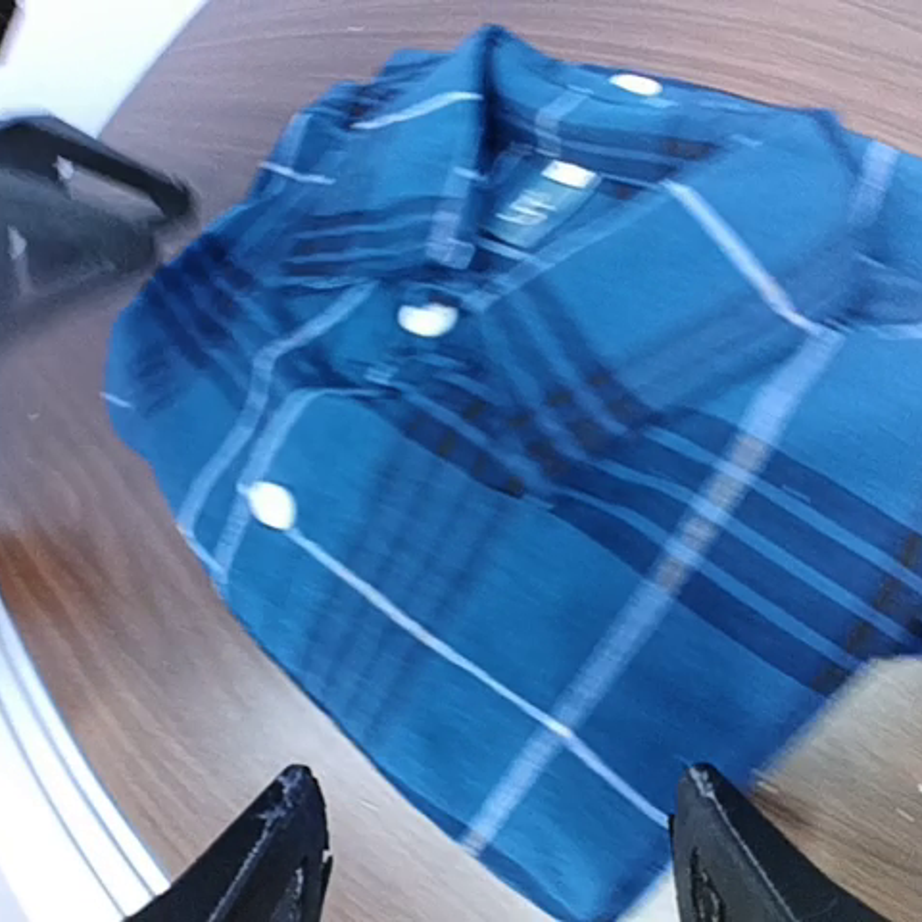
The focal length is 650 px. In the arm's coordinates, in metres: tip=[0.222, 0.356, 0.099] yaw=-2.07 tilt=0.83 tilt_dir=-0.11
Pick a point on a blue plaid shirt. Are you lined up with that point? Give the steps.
Blue plaid shirt: pixel (594, 423)
Spot straight below the gripper: (588, 763)
Gap right in the picture: about 0.009 m
Gap up in the picture: about 0.078 m
Picture right, in the arm's axes = (cos(yaw), sin(yaw)) = (cos(-2.07), sin(-2.07)) = (-0.479, -0.878)
Picture up, in the arm's axes = (-sin(yaw), cos(yaw)) = (0.878, -0.479)
Move = gap right * picture right + gap up * picture up = 0.009 * (-0.479, -0.878) + 0.078 * (0.878, -0.479) = (0.064, -0.045) m
New position = tip + move = (0.222, 0.356) + (0.064, -0.045) = (0.286, 0.311) m
Distance to move = sqrt(0.064^2 + (-0.045)^2) = 0.078 m
Lined up (within 0.02 m)? 0.078 >= 0.02, so no
